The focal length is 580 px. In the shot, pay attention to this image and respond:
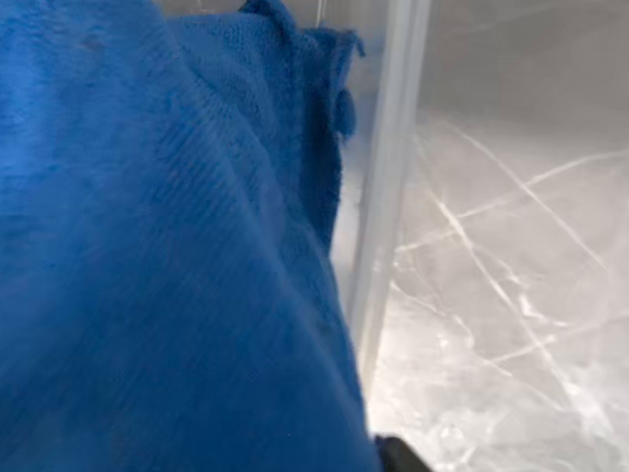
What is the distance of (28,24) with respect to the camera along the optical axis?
2.97 inches

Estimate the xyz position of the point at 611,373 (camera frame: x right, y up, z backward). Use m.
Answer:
(0.079, -0.034, -0.209)

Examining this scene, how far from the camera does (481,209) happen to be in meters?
0.20

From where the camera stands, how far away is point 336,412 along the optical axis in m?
0.09

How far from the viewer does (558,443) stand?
213 millimetres

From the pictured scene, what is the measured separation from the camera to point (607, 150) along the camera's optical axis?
0.19 meters

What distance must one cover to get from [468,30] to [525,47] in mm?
16

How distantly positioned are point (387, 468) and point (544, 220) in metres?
0.12

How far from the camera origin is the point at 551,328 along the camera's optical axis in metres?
0.20

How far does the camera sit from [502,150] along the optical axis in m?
0.19

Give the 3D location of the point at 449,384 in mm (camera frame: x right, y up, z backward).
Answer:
(37, -41, -208)

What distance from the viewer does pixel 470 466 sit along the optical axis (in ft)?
0.70

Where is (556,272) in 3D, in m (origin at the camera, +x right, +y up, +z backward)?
(0.065, -0.008, -0.202)

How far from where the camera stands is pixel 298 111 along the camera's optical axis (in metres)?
0.17
